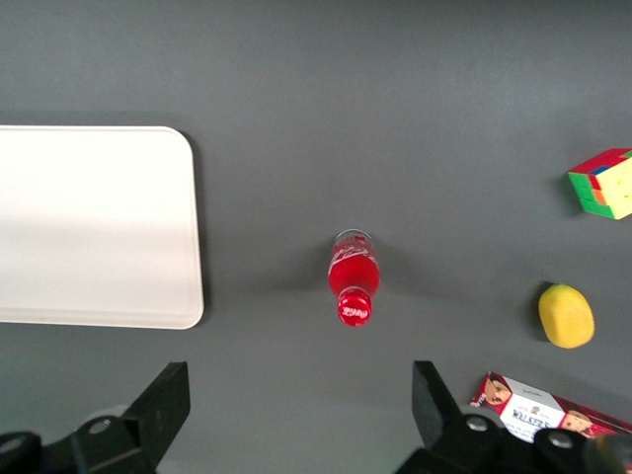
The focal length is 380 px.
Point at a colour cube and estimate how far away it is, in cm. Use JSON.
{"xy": [602, 180], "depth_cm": 40.0}
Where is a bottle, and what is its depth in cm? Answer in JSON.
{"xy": [354, 271], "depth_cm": 35.7}
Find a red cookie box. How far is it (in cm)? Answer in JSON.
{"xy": [527, 409], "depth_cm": 48.6}
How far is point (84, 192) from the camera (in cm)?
48.8
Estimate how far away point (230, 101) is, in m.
0.454
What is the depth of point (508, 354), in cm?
51.4
